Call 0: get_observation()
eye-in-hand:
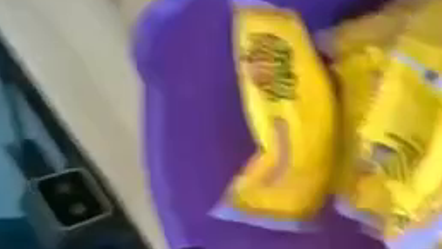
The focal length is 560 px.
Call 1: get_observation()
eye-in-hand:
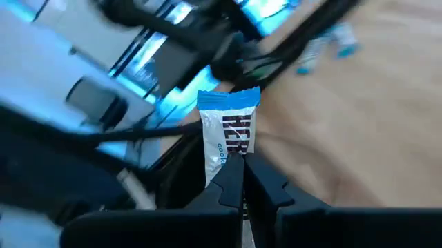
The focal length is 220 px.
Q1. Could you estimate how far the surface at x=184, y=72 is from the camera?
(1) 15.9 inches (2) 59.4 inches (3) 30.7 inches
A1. (3) 30.7 inches

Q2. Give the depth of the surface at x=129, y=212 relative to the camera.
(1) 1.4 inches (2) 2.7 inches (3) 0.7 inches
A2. (1) 1.4 inches

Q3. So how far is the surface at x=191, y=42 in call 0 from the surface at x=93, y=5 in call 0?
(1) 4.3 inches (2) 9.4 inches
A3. (2) 9.4 inches

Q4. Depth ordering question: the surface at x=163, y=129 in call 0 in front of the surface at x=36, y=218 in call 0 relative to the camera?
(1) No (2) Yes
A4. (2) Yes

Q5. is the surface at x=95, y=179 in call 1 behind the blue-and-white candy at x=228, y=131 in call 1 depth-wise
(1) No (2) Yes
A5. (2) Yes

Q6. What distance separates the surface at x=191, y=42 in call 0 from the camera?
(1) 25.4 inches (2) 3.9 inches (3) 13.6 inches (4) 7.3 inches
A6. (4) 7.3 inches

